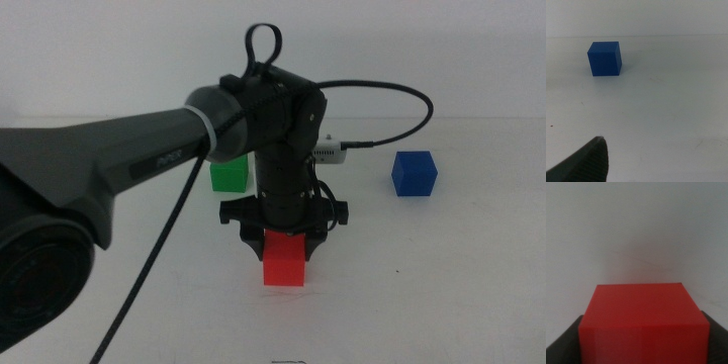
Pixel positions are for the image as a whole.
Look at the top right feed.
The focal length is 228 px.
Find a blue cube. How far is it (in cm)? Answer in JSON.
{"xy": [604, 58], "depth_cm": 43.3}
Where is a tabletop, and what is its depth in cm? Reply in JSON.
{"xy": [695, 91], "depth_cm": 41.4}
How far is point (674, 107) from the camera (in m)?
0.377
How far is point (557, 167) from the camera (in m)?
0.083
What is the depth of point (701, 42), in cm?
59.4
